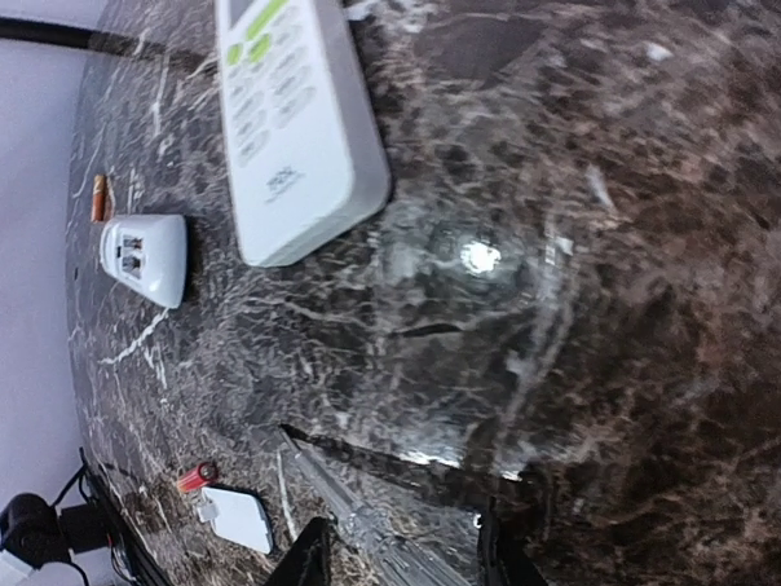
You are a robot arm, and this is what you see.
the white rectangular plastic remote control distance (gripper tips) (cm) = 9.8
